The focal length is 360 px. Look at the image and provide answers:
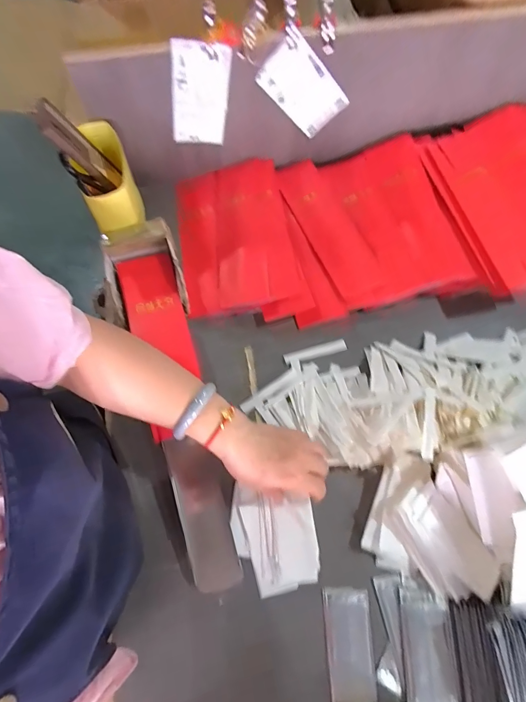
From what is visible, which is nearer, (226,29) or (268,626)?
(268,626)

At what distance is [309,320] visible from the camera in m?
0.538

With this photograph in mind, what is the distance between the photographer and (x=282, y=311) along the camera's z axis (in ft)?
1.737

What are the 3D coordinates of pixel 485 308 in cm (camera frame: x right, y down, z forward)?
(32.9, -6.0, 55.9)

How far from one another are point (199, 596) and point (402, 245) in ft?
1.799

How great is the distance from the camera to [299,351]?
0.526 m

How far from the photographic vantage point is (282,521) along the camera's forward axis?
1.399 ft

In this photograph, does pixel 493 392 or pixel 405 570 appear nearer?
pixel 405 570

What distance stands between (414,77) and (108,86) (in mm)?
442

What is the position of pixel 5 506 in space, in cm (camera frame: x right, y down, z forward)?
(-15.4, 9.3, 20.4)

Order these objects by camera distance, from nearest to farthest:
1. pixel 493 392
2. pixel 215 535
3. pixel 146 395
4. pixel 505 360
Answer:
pixel 146 395 < pixel 493 392 < pixel 505 360 < pixel 215 535

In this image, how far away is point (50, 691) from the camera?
218mm

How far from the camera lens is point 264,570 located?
1.345 ft

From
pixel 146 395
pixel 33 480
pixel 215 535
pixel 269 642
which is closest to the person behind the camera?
pixel 33 480

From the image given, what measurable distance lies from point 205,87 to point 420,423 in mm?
536

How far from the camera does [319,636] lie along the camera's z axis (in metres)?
0.388

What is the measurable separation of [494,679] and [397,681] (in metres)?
0.091

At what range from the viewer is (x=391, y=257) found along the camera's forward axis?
56.0 centimetres

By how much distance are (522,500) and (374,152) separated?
0.549 m

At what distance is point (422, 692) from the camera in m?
0.364

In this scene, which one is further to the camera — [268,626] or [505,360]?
[505,360]

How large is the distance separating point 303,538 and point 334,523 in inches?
1.61

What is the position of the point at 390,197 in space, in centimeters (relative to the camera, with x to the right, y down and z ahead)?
(19.8, -23.8, 59.1)
